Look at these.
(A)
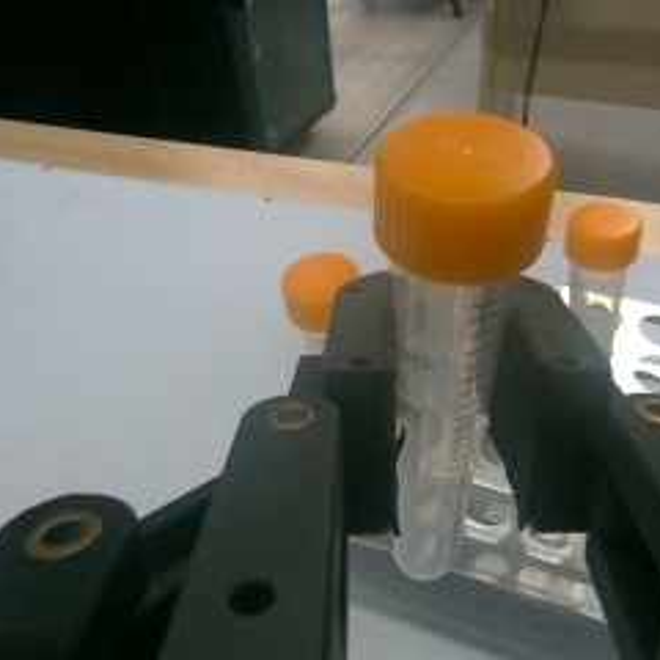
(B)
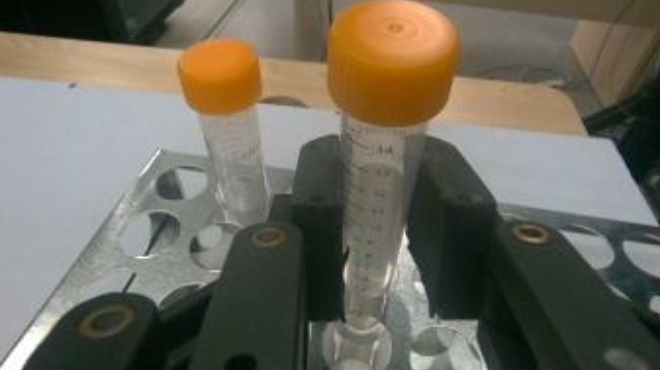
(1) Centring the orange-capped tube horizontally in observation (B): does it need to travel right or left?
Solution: Right
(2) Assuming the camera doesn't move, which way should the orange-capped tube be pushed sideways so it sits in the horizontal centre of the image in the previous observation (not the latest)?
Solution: Left
